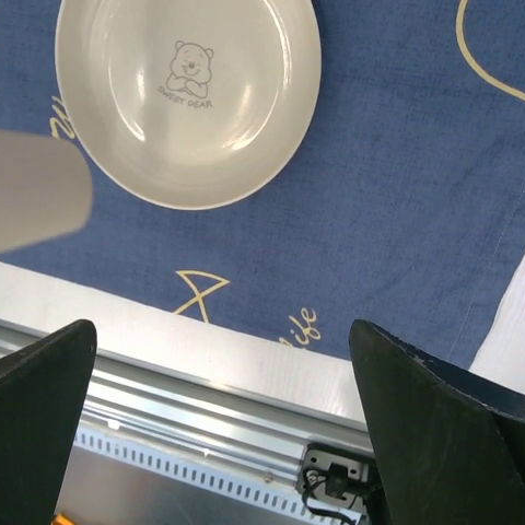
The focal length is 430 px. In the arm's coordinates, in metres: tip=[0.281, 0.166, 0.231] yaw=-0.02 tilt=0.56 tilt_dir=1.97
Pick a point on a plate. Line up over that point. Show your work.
Plate: pixel (189, 95)
Going straight down, the gripper lands at: (290, 199)
Gap right in the image ≈ -0.082 m
Gap up in the image ≈ 0.075 m
Image right, in the arm's axes = (cos(yaw), sin(yaw)) = (cos(-0.02), sin(-0.02)) = (1.000, -0.020)
Image up, in the arm's axes = (-sin(yaw), cos(yaw)) = (0.020, 1.000)
Move = gap right × image right + gap up × image up = -0.082 × (1.000, -0.020) + 0.075 × (0.020, 1.000) = (-0.081, 0.077) m
Goal = tip + move = (0.281, 0.166) + (-0.081, 0.077) = (0.200, 0.243) m
Length of the move = √((-0.081)² + 0.077²) = 0.112 m
Lined up to begin with (within 0.02 m)? 0.112 ≥ 0.02, so no
